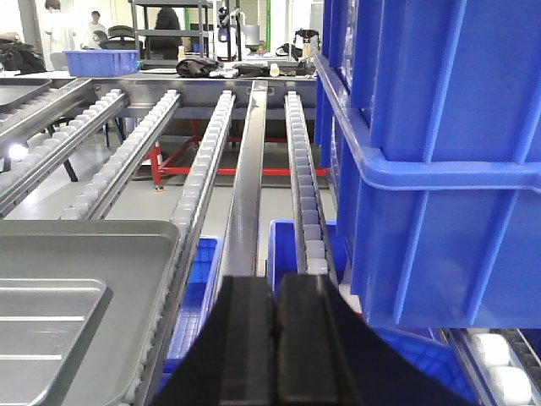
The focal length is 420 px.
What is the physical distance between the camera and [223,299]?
0.332 feet

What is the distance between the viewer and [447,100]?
0.938 ft

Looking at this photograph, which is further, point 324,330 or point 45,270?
point 45,270

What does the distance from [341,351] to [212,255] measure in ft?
3.487

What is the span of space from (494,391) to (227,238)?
0.301 metres

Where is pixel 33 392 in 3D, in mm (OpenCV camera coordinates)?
(-169, 145, 300)

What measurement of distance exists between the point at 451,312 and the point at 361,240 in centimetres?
10.0

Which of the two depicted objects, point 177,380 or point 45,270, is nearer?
point 177,380

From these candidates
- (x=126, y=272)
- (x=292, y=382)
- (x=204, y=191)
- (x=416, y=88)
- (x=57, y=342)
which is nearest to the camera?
(x=292, y=382)

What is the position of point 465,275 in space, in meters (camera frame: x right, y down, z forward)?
(0.161, 0.071, 0.348)

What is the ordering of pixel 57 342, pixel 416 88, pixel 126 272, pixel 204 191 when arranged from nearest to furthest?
pixel 416 88, pixel 57 342, pixel 126 272, pixel 204 191

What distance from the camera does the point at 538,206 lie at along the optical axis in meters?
0.316

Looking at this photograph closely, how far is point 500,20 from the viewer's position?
263 millimetres

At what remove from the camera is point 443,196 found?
1.026ft

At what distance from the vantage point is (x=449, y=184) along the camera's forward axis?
0.295m

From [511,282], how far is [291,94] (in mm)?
893

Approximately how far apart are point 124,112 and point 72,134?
1.042ft

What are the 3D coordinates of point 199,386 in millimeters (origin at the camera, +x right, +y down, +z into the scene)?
(-12, 34, 71)

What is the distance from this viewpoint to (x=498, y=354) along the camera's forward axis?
0.367 metres

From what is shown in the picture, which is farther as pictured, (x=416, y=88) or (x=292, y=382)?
(x=416, y=88)

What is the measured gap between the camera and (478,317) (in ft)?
1.203

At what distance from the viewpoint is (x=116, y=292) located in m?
0.410

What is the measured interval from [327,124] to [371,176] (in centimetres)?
47.0
